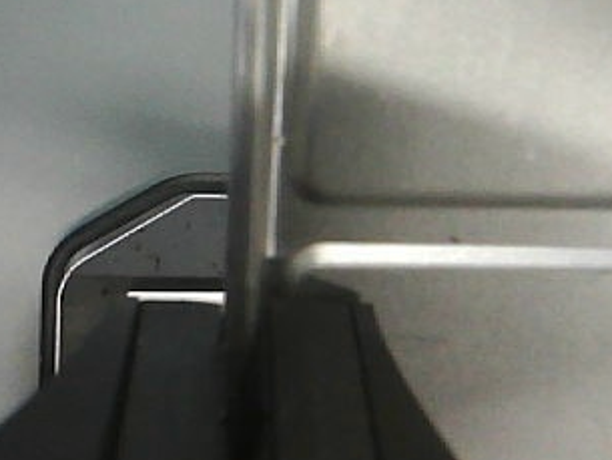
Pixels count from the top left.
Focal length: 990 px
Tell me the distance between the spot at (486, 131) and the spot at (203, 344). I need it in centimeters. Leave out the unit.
5.6
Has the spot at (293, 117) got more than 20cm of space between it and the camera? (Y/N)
N.
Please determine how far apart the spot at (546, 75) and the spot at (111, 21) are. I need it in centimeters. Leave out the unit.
82.7
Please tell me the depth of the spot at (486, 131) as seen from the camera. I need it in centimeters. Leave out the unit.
14.6
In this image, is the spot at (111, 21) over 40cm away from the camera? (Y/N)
Y.
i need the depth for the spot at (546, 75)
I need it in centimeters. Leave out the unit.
14.6
